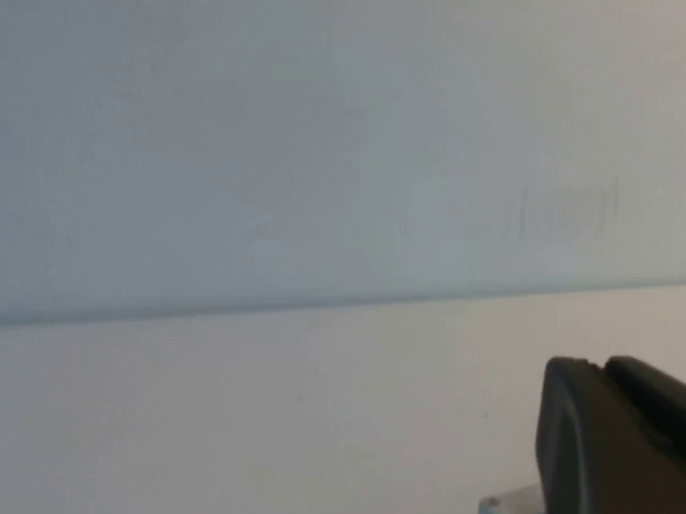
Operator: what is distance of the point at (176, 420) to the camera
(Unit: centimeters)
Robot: about 53.8 centimeters
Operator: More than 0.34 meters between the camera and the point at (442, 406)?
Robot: yep
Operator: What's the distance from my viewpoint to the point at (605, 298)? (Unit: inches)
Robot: about 31.6 inches
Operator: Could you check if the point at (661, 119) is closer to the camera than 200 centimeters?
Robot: yep
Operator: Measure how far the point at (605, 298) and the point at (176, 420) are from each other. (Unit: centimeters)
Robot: about 52.4 centimeters
